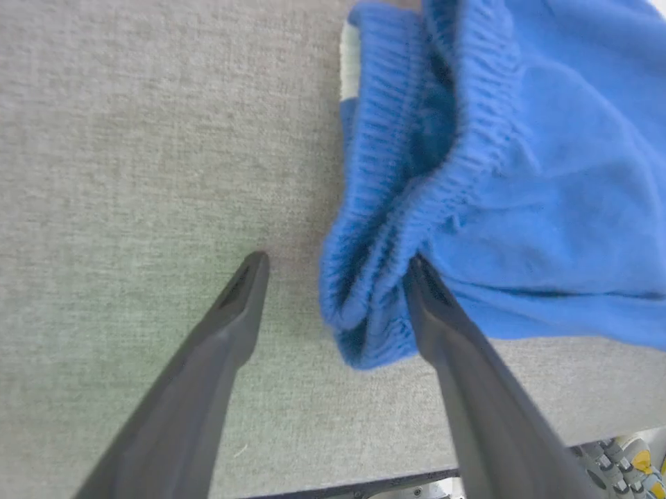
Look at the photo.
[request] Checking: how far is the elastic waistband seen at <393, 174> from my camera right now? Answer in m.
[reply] roughly 0.096 m
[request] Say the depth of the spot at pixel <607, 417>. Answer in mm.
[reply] roughly 176 mm
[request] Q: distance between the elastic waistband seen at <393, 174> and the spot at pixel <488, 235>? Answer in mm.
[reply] roughly 37 mm
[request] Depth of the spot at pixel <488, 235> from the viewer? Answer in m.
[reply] roughly 0.106 m
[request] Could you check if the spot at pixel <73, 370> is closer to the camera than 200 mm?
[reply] yes
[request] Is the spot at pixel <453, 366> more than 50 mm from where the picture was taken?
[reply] yes
